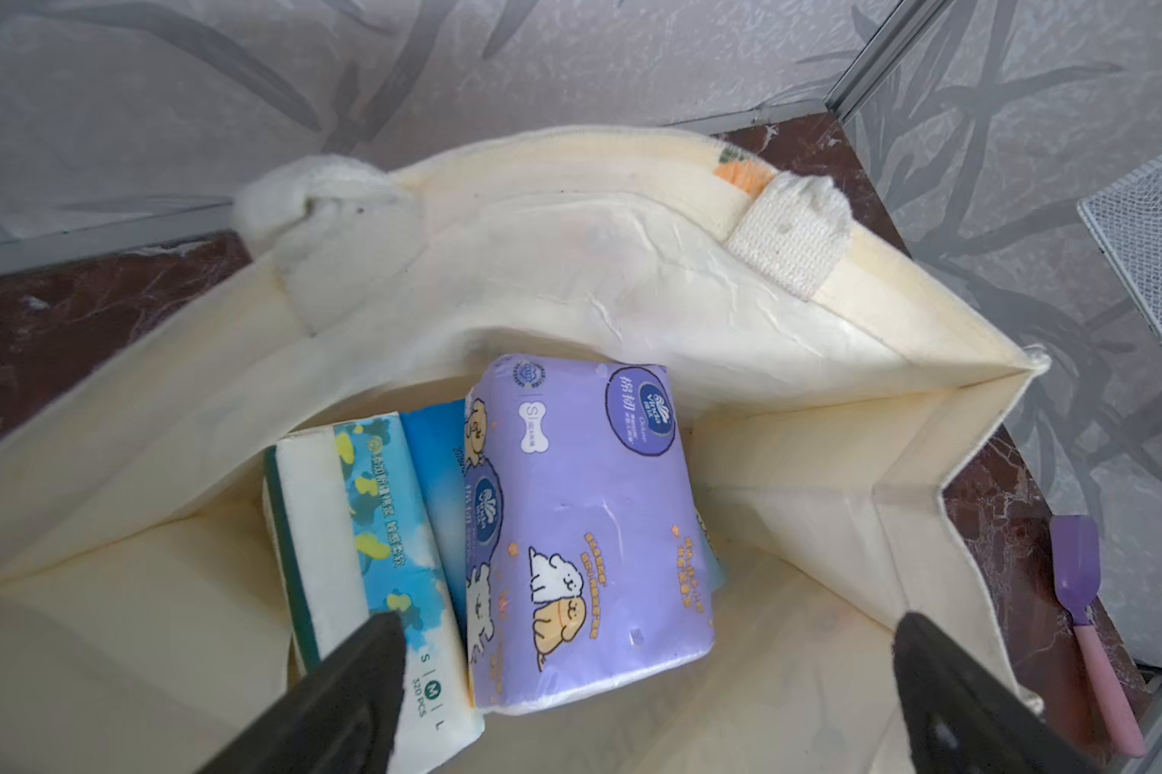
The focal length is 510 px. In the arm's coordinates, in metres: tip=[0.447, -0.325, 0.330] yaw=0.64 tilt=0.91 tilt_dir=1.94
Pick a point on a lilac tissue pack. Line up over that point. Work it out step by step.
Lilac tissue pack: at (590, 610)
Where the gripper would land: (555, 611)
Error right in the picture ≈ 0.014 m
Error up in the picture ≈ -0.001 m
Picture right, in the arm's axes = (cos(yaw), sin(yaw)) = (cos(0.64), sin(0.64)) = (0.802, 0.597)
Picture up, in the arm's axes = (-sin(yaw), cos(yaw)) = (-0.597, 0.802)
Move = error right * picture right + error up * picture up = 0.014 * (0.802, 0.597) + (-0.001) * (-0.597, 0.802) = (0.012, 0.008) m
Target = tip + move = (0.447, -0.325) + (0.012, 0.008) = (0.459, -0.317) m
Length of the move = sqrt(0.012^2 + 0.008^2) = 0.014 m
Lined up already (within 0.02 m)? 0.014 < 0.02, so yes
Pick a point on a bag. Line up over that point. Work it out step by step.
Bag: at (605, 245)
Where the gripper would land: (555, 611)
Error right in the picture ≈ 0.004 m
Error up in the picture ≈ 0.129 m
Picture right, in the arm's axes = (cos(yaw), sin(yaw)) = (cos(0.64), sin(0.64)) = (0.802, 0.597)
Picture up, in the arm's axes = (-sin(yaw), cos(yaw)) = (-0.597, 0.802)
Move = error right * picture right + error up * picture up = 0.004 * (0.802, 0.597) + 0.129 * (-0.597, 0.802) = (-0.074, 0.106) m
Target = tip + move = (0.447, -0.325) + (-0.074, 0.106) = (0.373, -0.219) m
Length of the move = sqrt((-0.074)^2 + 0.106^2) = 0.129 m
Lined up already (within 0.02 m)? 0.129 >= 0.02, so no
